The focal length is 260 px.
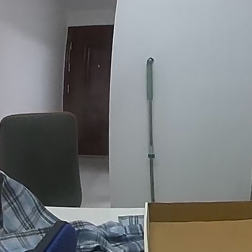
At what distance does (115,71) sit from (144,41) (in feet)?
0.81

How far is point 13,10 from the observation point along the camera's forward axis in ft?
7.76

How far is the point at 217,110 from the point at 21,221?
4.385 feet

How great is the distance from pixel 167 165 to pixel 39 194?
76.2 cm

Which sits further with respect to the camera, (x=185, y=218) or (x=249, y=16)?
(x=249, y=16)

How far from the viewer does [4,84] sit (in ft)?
8.00

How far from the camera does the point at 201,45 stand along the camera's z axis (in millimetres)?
1416

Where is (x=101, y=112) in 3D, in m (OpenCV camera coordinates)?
(-0.412, -0.212, 4.189)

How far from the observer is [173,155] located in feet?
4.88

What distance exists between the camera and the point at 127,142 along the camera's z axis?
151.2 centimetres

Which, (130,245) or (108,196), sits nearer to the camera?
(130,245)

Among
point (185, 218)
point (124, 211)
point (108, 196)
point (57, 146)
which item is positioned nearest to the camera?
point (185, 218)

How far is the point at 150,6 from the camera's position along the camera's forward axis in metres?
1.43

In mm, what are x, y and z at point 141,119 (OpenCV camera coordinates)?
(89, -36, 1491)

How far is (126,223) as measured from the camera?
44.3 cm

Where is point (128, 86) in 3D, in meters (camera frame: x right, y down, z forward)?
(0.008, -0.227, 1.485)

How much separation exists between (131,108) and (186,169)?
19.04 inches

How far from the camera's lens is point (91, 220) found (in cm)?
47.9

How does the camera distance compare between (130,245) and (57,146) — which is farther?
(57,146)

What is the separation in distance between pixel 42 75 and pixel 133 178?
2438mm

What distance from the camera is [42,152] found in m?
1.06

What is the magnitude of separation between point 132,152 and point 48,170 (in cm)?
57.4

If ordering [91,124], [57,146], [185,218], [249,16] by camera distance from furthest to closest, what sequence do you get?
[91,124] > [249,16] > [57,146] > [185,218]
